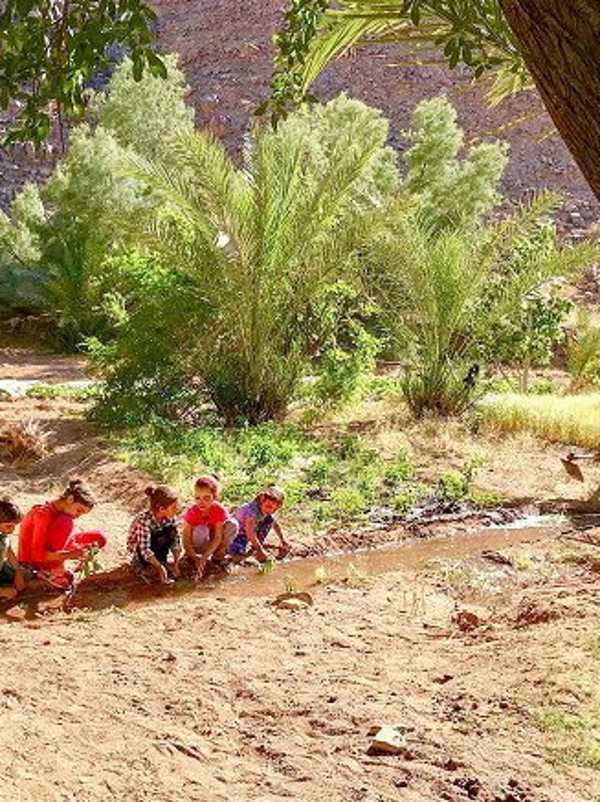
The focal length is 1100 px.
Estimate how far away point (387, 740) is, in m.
3.486
